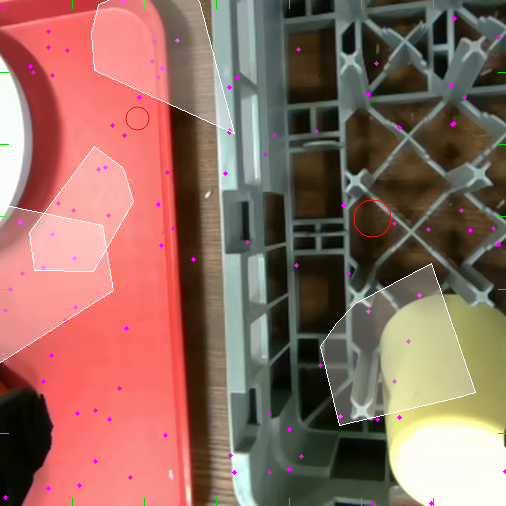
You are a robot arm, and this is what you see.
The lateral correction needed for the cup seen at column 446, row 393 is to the right.
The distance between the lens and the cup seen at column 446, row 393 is 21 centimeters.
